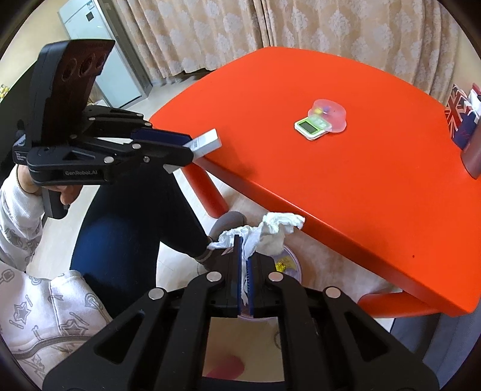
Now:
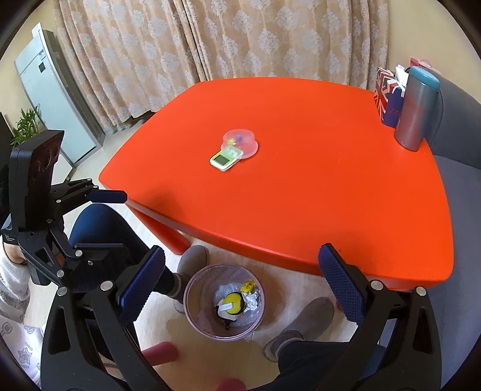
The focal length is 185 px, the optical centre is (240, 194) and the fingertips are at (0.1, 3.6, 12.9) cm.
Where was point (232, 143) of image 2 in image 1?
[321, 113]
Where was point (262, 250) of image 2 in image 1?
[345, 237]
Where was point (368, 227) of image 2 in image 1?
[433, 241]
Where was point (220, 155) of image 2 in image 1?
[307, 122]
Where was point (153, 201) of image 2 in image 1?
[219, 155]
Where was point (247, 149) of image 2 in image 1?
[335, 123]
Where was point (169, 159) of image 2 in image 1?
[241, 113]
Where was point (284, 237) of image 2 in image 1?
[367, 228]
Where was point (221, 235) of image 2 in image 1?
[301, 209]
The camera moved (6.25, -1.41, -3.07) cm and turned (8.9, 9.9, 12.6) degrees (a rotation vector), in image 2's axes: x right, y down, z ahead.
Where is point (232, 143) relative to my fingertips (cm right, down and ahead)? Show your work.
Same point in image 1: (321, 113)
Lens distortion: too large to triangulate
Depth ≈ 29.4 cm
Right of the camera ≈ -1.3 cm
Down from the camera ≈ -8.4 cm
Offset = (right, down, depth) - fingertips = (-1.3, -8.4, 29.4) - (0.1, 3.6, 12.9) = (-1.4, -12.0, 16.5) cm
Would closing now pinch that exact spot? no
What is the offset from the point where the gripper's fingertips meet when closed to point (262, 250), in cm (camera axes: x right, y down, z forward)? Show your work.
Same point in image 1: (345, 237)
Lens distortion: too large to triangulate
Depth ≈ 19.9 cm
Right of the camera ≈ 2.5 cm
Down from the camera ≈ 6.3 cm
Offset = (right, down, depth) - fingertips = (2.5, 6.3, 19.9) - (0.1, 3.6, 12.9) = (2.4, 2.7, 7.0) cm
Would closing now pinch that exact spot? no
